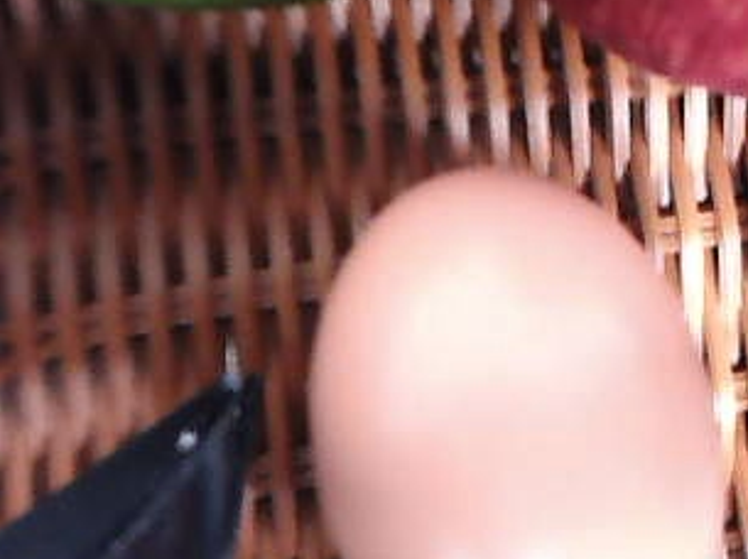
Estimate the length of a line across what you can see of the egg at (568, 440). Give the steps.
True size: about 4.2 cm
Opposite edges: (317, 479), (712, 418)
Size in the image = sqrt((712 - 317)^2 + (479 - 418)^2) = 400 px
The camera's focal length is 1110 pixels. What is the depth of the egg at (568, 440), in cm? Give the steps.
Distance from the camera = focal length * true size / size in the image = 1110 * 4.2 / 400 = 11.7 cm
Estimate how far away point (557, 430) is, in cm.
10.7
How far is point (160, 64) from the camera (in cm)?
13.8
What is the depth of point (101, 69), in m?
0.14
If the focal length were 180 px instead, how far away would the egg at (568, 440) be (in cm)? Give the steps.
Distance from the camera = focal length * true size / size in the image = 180 * 4.2 / 400 = 1.9 cm
